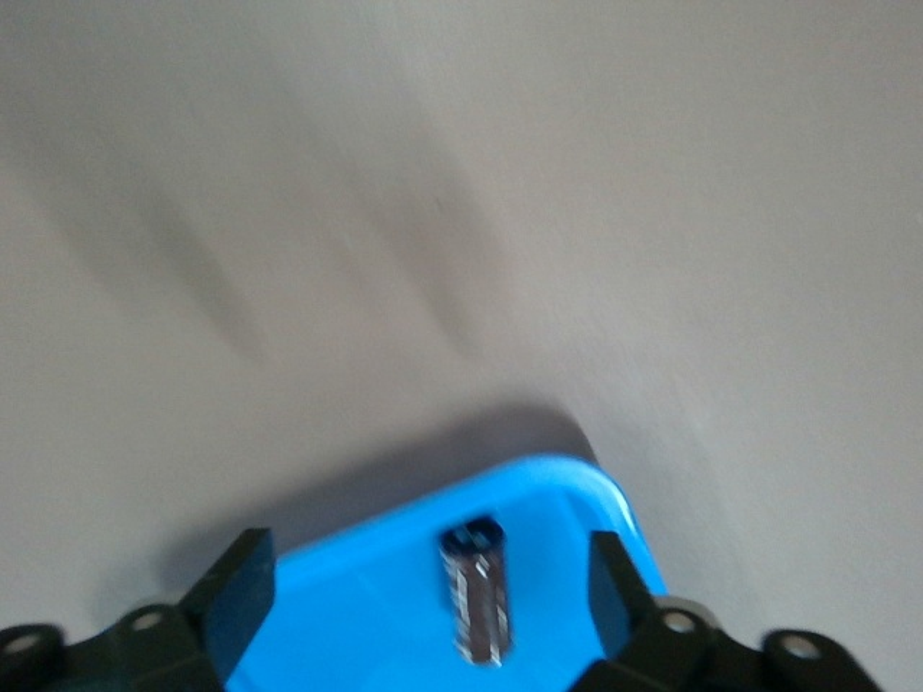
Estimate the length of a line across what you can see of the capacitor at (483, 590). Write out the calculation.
Physical span ≈ 2.4 cm
Edge pixels: (451, 593), (506, 589)
Span in the image = √((506 − 451)² + (593 − 589)²) = 55 px
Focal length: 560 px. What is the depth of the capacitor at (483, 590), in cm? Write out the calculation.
Distance from the camera = focal length × physical span / span in the image = 560 × 2.4 / 55 = 24.4 cm
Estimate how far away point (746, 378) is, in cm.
25.1
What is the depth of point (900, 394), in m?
0.256
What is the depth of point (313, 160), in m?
0.217
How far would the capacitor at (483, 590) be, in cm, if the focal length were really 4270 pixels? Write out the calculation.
Distance from the camera = focal length × physical span / span in the image = 4270 × 2.4 / 55 = 186.3 cm
